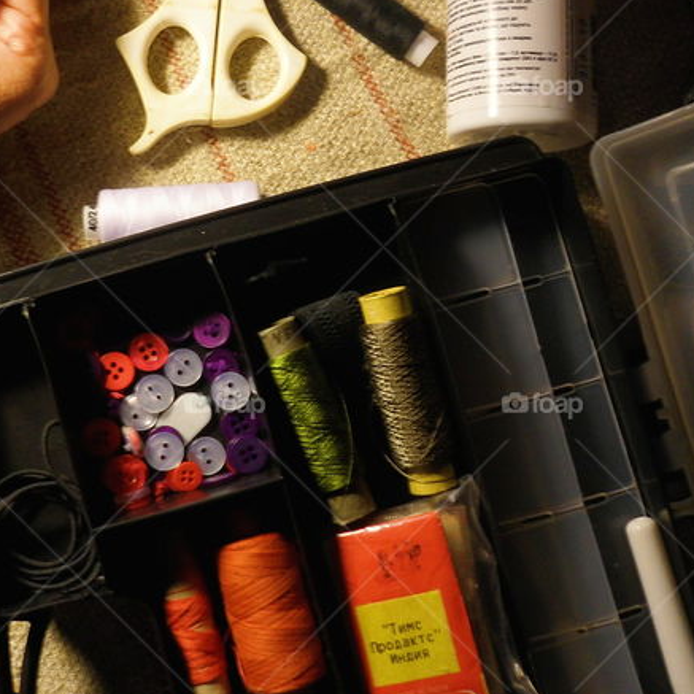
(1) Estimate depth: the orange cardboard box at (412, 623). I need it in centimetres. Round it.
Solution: 33 centimetres.
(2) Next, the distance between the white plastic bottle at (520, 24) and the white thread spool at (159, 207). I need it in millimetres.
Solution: 127 millimetres.
